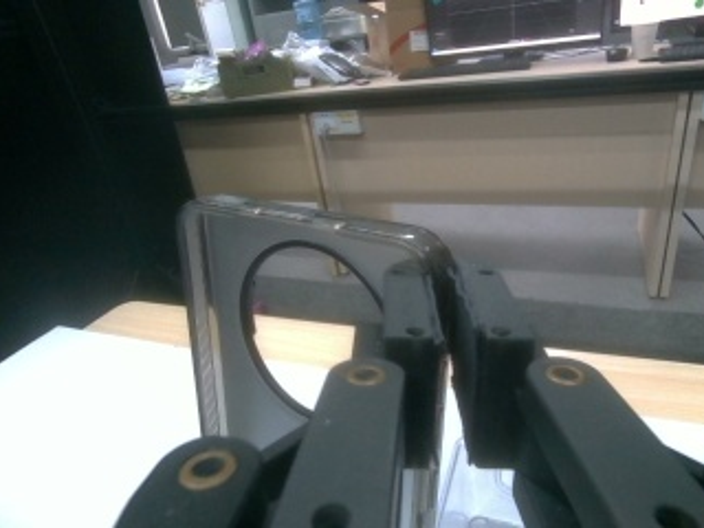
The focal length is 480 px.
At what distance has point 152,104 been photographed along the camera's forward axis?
1364mm

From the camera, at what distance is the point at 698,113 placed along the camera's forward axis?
4.023 ft

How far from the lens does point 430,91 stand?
136.6 centimetres

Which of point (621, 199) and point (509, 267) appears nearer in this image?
point (621, 199)

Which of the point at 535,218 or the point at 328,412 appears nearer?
the point at 328,412

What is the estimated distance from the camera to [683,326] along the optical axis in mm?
1401

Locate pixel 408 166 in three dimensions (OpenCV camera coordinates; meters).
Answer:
(0.201, -0.345, 1.680)

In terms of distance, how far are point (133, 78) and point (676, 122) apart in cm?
151.0

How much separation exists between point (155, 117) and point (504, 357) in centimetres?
146.8

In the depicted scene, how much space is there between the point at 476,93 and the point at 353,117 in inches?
18.58

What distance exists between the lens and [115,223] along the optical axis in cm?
151.1

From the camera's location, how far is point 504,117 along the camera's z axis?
146.5 cm

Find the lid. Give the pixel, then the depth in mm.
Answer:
(223,331), 180 mm

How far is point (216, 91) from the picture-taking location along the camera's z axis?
1.828 m

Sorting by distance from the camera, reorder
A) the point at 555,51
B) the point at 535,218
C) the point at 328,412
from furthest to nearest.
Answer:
the point at 535,218 → the point at 555,51 → the point at 328,412

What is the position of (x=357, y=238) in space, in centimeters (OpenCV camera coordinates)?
(0.2, -0.7, 13.0)

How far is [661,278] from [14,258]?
1883mm

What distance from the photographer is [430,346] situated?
0.078 meters
